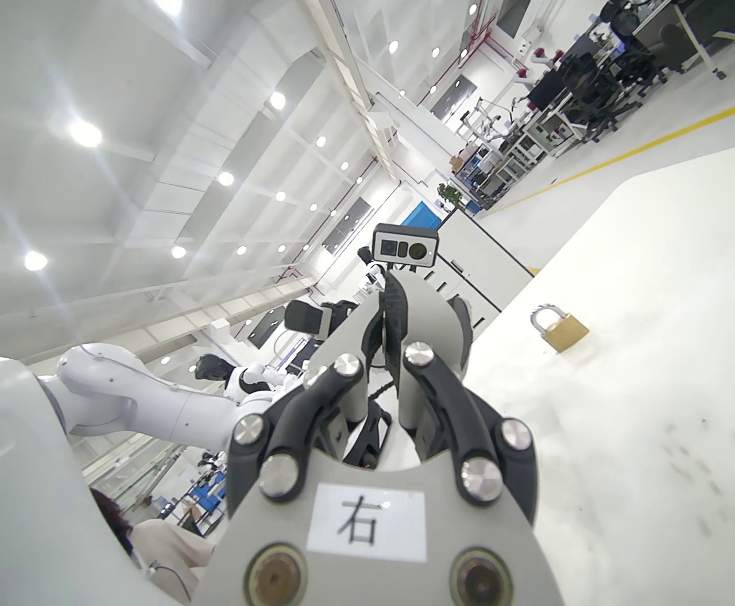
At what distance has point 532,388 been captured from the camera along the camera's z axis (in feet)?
1.102

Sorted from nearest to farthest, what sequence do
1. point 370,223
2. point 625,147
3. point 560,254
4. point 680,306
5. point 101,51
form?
point 680,306 < point 560,254 < point 101,51 < point 625,147 < point 370,223

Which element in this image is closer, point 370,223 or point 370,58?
point 370,58

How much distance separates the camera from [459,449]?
63 millimetres

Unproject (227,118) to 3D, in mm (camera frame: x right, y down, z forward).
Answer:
(-1576, -1837, 2961)

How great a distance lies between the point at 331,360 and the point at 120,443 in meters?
6.130

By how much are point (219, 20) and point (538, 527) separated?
11.935ft

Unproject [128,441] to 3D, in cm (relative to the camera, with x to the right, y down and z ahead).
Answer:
(-390.5, 251.0, 414.0)

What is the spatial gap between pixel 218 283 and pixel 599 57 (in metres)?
6.434

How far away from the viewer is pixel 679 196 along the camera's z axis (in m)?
0.338

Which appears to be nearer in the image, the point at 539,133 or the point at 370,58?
the point at 370,58

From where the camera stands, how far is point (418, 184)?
576.7 cm

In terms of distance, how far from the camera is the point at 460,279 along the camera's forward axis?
2020 millimetres

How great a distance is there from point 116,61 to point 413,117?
3.635 meters

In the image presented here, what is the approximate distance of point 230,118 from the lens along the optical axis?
2999 millimetres

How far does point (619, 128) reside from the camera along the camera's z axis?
298.6 cm

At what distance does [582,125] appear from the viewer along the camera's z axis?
11.732 feet

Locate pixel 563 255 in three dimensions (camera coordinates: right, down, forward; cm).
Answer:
(35.5, -5.7, 50.9)

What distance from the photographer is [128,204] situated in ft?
9.636

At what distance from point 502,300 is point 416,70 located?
4.937m

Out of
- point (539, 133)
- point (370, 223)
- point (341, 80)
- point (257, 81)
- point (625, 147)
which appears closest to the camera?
point (625, 147)

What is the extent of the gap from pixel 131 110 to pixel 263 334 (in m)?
4.109
